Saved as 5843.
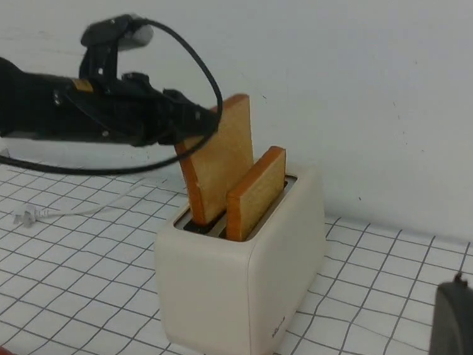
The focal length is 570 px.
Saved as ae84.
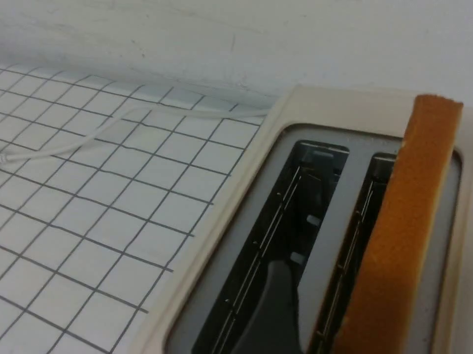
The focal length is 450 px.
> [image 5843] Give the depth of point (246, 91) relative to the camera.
The estimated depth of point (246, 91) from the camera is 862mm.
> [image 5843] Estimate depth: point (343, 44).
Along the camera's viewing axis, point (343, 44) is 750mm out.
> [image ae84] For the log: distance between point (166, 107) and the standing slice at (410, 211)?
From point (166, 107) to the standing slice at (410, 211) it is 464mm.
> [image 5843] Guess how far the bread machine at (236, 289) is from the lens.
From where the picture was taken, the bread machine at (236, 289) is about 559mm away.
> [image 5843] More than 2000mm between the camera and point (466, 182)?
No
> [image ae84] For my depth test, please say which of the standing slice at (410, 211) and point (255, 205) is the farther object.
Comparing the standing slice at (410, 211) with point (255, 205), the object at greater depth is point (255, 205).
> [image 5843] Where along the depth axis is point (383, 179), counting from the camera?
From the lens, point (383, 179) is about 828mm away.
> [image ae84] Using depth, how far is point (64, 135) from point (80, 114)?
The 3D distance between point (64, 135) and point (80, 114) comes to 44mm.
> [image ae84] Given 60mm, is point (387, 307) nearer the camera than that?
No
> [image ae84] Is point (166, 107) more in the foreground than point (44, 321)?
No
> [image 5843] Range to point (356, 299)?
Point (356, 299) lies at roughly 734mm from the camera.
